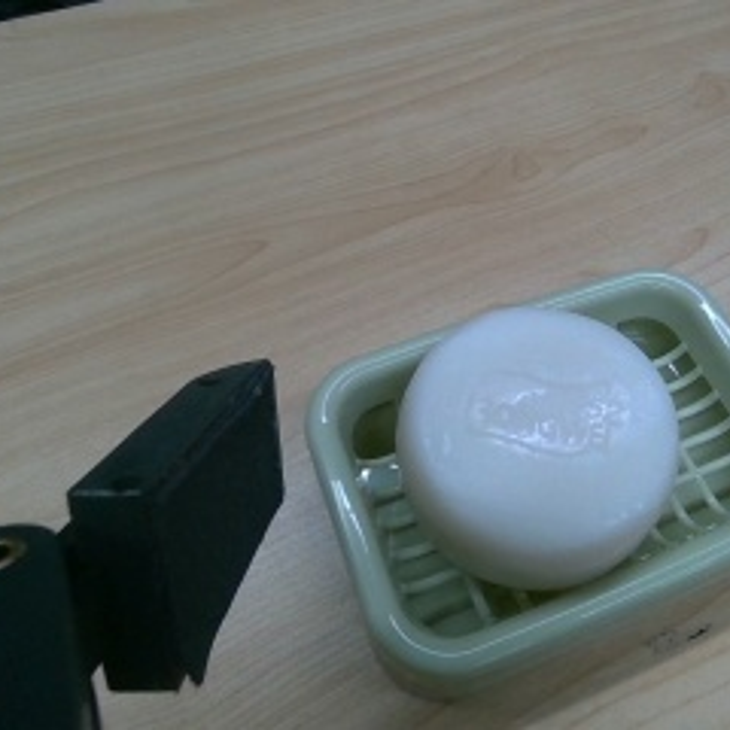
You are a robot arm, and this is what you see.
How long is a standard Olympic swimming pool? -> An Olympic swimming pool is 50 metres long.
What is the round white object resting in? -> A green soap dish
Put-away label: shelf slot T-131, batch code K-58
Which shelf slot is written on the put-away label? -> Slot T-131
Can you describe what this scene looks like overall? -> A round white bar of soap sits in a pale green dish with a slatted bottom, on a light wood-grain surface. A black gripper finger reaches in from the lower left. The rest of the surface in view is mostly clear.
How wide is the white soap bar at 539,445, so I know how far to open the claw? (in centimetres) -> 6.2 cm
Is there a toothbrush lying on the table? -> No, there is no toothbrush in view.
